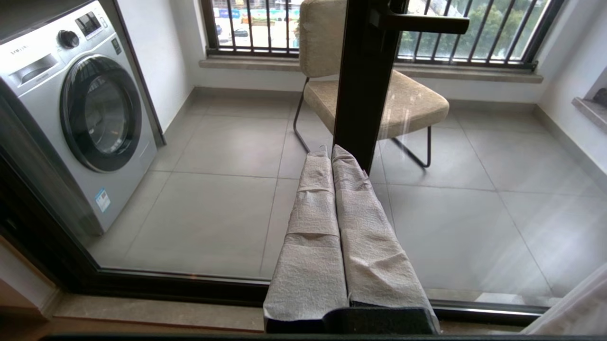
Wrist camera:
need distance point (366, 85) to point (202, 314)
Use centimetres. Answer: 93.6 cm.
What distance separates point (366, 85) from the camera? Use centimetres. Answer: 51.7 cm.
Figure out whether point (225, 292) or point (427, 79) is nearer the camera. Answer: Point (225, 292).
